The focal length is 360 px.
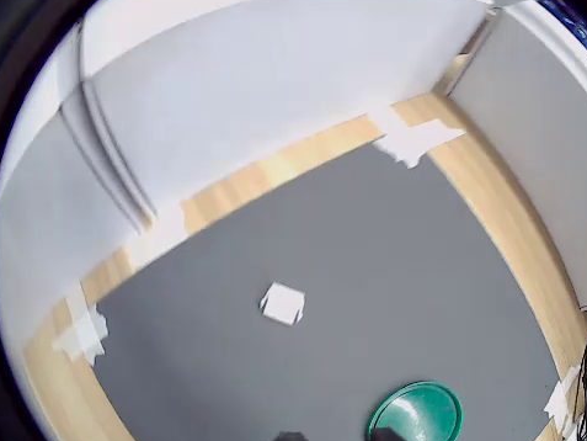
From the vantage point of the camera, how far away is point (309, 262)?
0.269m

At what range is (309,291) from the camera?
0.852ft

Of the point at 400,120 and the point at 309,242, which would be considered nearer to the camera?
the point at 309,242

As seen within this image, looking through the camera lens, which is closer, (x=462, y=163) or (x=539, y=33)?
(x=539, y=33)

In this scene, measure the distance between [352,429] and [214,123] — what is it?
9.49 inches

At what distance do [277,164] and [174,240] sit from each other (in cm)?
11.1

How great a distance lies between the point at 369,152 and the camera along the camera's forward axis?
31.6 cm

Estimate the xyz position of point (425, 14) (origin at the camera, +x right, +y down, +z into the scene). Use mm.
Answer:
(98, -175, 204)

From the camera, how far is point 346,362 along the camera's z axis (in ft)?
0.788

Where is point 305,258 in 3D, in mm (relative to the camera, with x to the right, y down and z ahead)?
(9, 29, 270)

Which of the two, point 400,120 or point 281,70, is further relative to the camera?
point 400,120

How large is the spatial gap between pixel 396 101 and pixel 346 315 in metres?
0.237

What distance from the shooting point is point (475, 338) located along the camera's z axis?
25.4cm

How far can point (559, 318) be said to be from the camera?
0.268 m

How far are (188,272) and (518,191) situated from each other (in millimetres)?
354

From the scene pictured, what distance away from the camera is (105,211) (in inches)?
7.95

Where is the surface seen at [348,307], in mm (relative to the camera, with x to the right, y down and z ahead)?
(41, 65, 258)

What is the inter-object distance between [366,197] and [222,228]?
123 mm

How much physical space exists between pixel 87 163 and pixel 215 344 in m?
0.165

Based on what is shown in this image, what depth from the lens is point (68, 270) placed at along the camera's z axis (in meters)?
0.211

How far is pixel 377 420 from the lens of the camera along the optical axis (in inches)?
8.66
